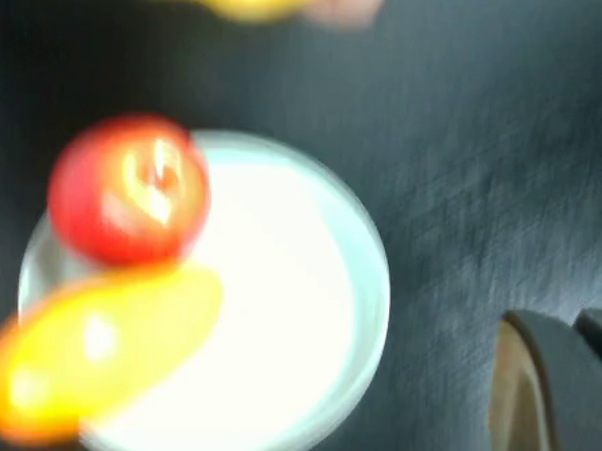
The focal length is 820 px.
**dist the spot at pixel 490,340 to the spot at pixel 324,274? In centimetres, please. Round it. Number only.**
8

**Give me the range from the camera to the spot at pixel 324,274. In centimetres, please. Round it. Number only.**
41

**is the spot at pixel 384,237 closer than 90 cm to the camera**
Yep.

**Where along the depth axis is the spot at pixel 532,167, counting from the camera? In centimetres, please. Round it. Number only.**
43

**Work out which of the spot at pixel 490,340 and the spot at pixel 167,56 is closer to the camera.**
spot at pixel 490,340

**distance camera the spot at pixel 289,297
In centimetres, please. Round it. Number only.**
41

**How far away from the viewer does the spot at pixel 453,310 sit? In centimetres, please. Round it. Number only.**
40

